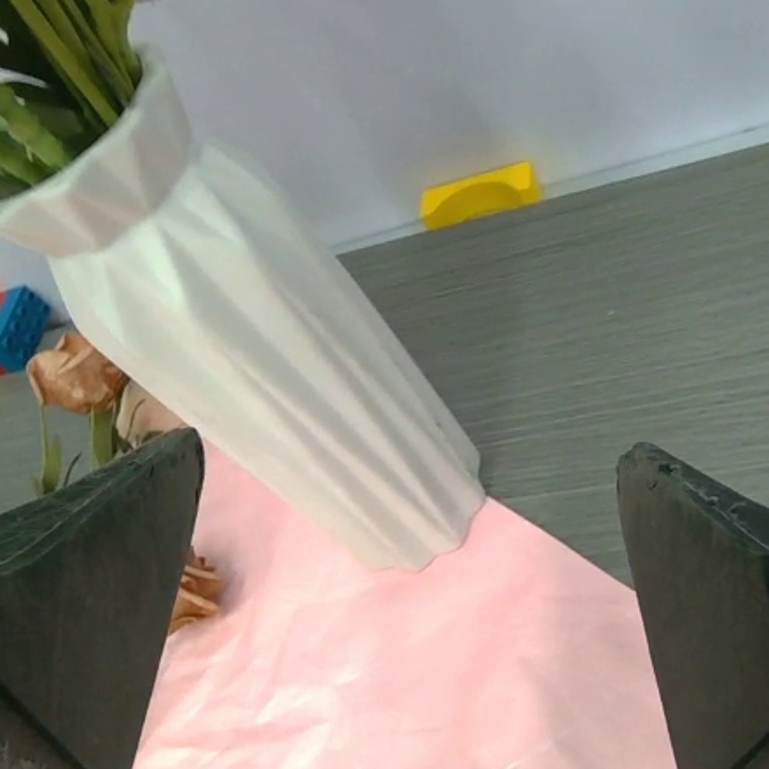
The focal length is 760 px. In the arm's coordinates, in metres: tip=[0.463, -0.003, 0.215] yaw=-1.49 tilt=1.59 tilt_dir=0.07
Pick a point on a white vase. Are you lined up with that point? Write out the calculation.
White vase: pixel (217, 301)
Spot straight below the gripper: (609, 721)
Gap right in the image ≈ -0.063 m
Gap up in the image ≈ 0.074 m
Image right, in the arm's axes = (cos(yaw), sin(yaw)) = (cos(-1.49), sin(-1.49)) = (0.081, -0.997)
Image up, in the arm's axes = (-sin(yaw), cos(yaw)) = (0.997, 0.081)
Move = gap right × image right + gap up × image up = -0.063 × (0.081, -0.997) + 0.074 × (0.997, 0.081) = (0.069, 0.069) m
Target = tip + move = (0.463, -0.003) + (0.069, 0.069) = (0.532, 0.066) m
Length of the move = √(0.069² + 0.069²) = 0.098 m
Lined up (within 0.02 m)? 0.098 ≥ 0.02, so no
